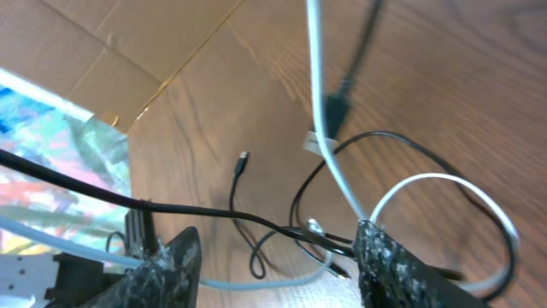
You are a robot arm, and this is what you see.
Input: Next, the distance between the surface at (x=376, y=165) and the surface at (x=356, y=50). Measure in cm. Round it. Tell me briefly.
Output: The distance from the surface at (x=376, y=165) to the surface at (x=356, y=50) is 20 cm.
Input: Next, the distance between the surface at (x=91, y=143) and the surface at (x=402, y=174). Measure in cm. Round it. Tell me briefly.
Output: The distance from the surface at (x=91, y=143) to the surface at (x=402, y=174) is 92 cm.
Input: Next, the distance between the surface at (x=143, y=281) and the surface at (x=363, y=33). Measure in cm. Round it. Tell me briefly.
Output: The distance from the surface at (x=143, y=281) to the surface at (x=363, y=33) is 48 cm.
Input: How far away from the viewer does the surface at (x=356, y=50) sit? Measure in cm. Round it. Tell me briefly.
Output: The surface at (x=356, y=50) appears at a camera distance of 44 cm.
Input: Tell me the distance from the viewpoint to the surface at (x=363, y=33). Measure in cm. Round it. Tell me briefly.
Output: In camera coordinates, the surface at (x=363, y=33) has a depth of 45 cm.
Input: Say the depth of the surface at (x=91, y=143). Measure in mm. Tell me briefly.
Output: The distance between the lens and the surface at (x=91, y=143) is 884 mm.
